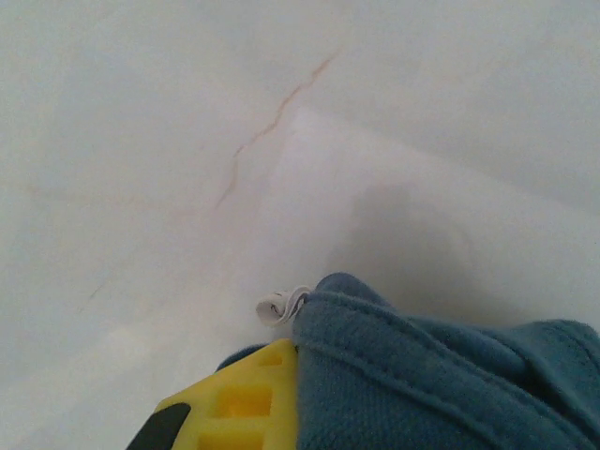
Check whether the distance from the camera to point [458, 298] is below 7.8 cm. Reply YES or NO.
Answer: NO
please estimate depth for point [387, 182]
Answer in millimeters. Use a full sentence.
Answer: The z-distance from the camera to point [387, 182] is 179 mm.
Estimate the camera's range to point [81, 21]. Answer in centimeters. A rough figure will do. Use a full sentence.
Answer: From the viewpoint of this photo, point [81, 21] is 21 cm away.
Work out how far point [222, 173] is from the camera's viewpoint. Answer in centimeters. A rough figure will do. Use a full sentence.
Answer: The distance between the lens and point [222, 173] is 20 cm.
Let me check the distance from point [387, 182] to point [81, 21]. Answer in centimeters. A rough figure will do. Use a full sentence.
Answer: Measured point to point, point [387, 182] and point [81, 21] are 20 cm apart.
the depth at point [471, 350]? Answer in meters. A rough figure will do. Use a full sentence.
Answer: The camera is separated from point [471, 350] by 0.09 m.
